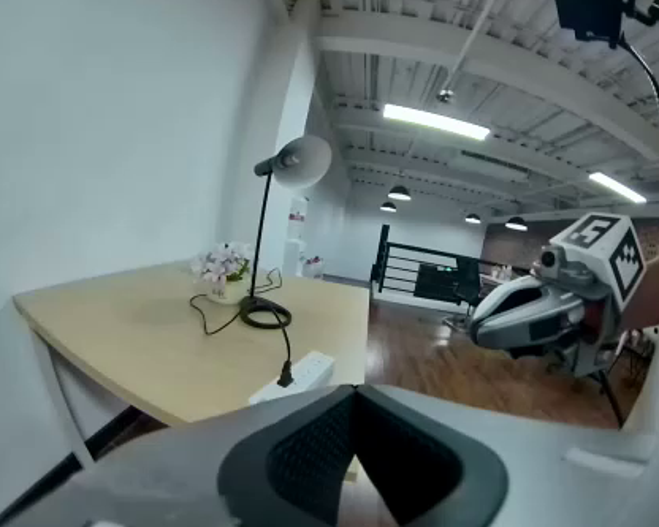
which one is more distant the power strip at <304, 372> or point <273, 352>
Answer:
point <273, 352>
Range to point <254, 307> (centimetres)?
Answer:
approx. 68.6 centimetres
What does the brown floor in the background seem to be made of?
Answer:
Wood
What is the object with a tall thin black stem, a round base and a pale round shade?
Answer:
A desk lamp
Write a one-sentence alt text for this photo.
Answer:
A gripper faces a light wooden table holding a lamp, a pot of flowers and a power strip in a large white room.
